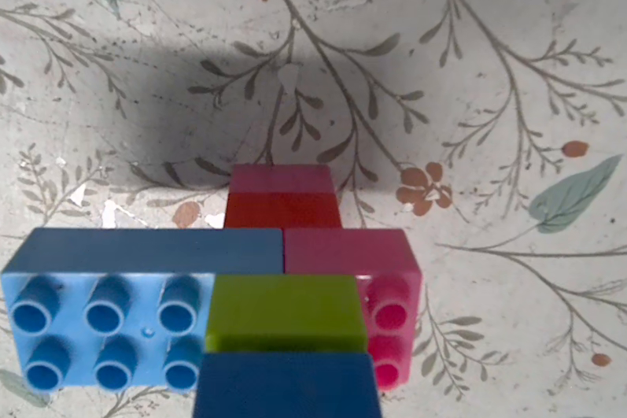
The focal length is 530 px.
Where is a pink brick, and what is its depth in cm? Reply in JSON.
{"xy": [256, 179], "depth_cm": 16.4}
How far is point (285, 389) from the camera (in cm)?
9.1
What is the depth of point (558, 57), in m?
0.161
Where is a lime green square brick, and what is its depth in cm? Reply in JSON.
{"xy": [271, 313], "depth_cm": 10.8}
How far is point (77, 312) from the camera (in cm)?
12.2
